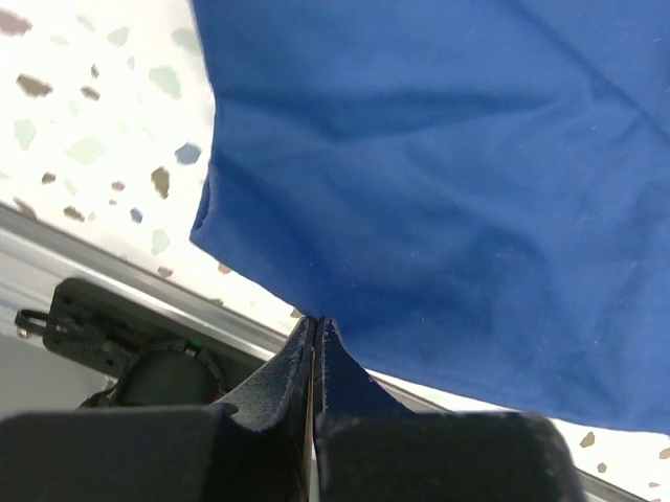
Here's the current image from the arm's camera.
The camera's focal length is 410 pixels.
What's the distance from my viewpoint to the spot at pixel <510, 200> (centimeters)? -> Approximately 21.9 centimeters.
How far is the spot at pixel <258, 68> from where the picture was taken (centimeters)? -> Approximately 19.8 centimeters.
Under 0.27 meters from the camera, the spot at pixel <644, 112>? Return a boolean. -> True
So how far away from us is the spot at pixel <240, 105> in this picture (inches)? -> Approximately 8.0 inches.
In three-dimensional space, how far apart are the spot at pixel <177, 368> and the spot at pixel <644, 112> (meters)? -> Approximately 0.299 meters.
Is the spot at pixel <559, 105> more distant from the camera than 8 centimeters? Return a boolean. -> True
